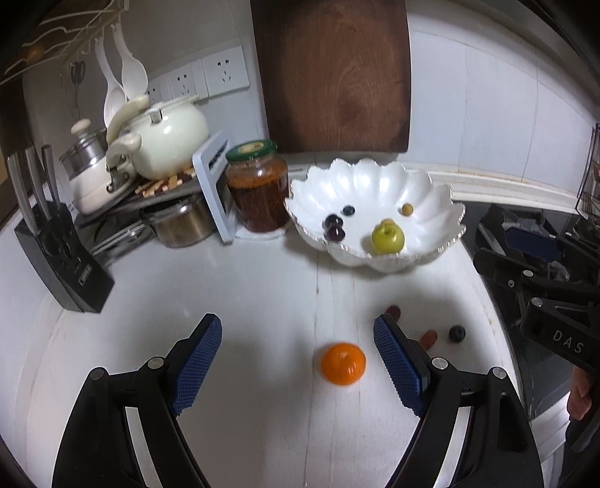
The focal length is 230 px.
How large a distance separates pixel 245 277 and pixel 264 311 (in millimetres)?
71

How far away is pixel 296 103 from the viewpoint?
34.7 centimetres

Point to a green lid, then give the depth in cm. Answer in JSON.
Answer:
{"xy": [252, 151], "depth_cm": 31.7}

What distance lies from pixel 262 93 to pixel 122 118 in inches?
10.21

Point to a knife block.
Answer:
(59,255)

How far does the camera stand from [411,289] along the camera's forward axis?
281 mm

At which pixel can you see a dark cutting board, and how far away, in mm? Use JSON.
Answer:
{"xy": [333, 75], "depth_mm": 304}

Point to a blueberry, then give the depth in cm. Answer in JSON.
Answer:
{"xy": [457, 333], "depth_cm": 20.9}

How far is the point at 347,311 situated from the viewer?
0.272 m

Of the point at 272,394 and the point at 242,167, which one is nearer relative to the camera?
the point at 272,394

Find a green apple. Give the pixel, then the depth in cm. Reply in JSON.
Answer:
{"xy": [388, 237], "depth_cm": 28.8}

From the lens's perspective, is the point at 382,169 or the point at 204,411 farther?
the point at 382,169

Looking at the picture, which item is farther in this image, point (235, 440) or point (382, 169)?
point (382, 169)

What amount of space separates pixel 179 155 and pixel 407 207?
1.305ft

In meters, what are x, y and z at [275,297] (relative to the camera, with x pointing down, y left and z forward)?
(0.057, 0.029, 0.303)

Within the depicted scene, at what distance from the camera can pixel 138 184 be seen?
0.351m

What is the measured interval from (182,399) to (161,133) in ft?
1.185

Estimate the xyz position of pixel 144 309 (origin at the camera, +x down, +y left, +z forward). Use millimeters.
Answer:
(89, 249, 308)

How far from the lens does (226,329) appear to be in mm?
275

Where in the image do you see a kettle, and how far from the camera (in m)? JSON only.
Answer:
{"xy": [168, 139], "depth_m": 0.287}

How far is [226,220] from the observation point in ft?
1.177

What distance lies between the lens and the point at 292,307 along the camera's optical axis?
0.288 metres

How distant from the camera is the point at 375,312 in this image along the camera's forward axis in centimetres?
26.6
